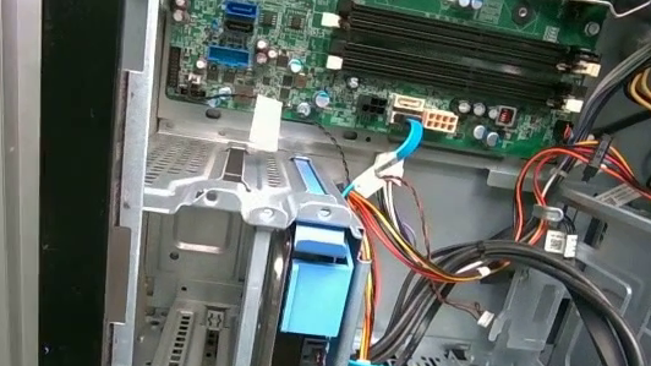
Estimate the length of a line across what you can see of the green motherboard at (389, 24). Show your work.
Actual size ≈ 24.3 cm
Endpoints: (172, 0), (593, 47)
Size in the image = √((593 − 172)² + (47 − 0)²) = 424 px
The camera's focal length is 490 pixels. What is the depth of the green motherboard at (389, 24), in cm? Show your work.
Distance from the camera = focal length × actual size ÷ size in the image = 490 × 24.3 ÷ 424 = 28.1 cm
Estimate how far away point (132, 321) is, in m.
0.15
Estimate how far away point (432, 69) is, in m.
0.28
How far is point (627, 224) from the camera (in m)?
0.24
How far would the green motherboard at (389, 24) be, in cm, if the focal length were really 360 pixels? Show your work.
Distance from the camera = focal length × actual size ÷ size in the image = 360 × 24.3 ÷ 424 = 20.6 cm
